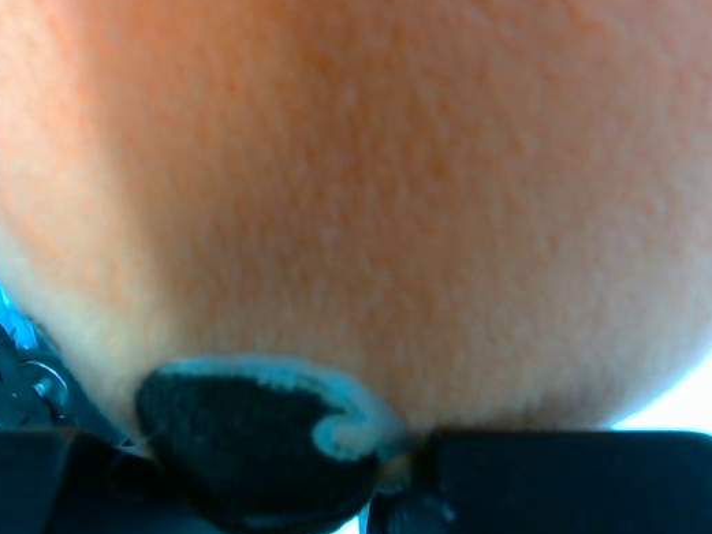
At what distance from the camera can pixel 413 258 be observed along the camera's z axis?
0.055 metres

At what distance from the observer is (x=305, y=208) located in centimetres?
5.3

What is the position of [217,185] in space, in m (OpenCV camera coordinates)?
(-0.013, -0.008, 0.052)

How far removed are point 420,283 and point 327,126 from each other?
1.8 centimetres

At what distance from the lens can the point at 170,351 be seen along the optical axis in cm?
5.4

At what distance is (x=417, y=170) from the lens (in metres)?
0.053

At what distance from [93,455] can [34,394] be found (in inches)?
11.72

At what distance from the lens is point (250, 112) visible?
0.164 ft

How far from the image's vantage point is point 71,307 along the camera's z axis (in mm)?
57

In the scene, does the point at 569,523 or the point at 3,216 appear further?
the point at 3,216

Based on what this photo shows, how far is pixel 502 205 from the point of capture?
5.5cm

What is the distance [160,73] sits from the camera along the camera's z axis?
0.163 ft

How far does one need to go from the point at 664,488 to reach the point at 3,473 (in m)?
0.040

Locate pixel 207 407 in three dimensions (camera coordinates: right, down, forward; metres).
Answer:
(-0.014, 0.013, 0.051)

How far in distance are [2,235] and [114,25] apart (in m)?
0.026

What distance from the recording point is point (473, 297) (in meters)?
0.057

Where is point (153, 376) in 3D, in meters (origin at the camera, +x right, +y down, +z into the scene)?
(-0.020, 0.011, 0.053)

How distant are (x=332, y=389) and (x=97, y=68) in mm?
38

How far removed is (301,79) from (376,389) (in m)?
0.031

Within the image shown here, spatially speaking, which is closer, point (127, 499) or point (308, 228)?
point (127, 499)
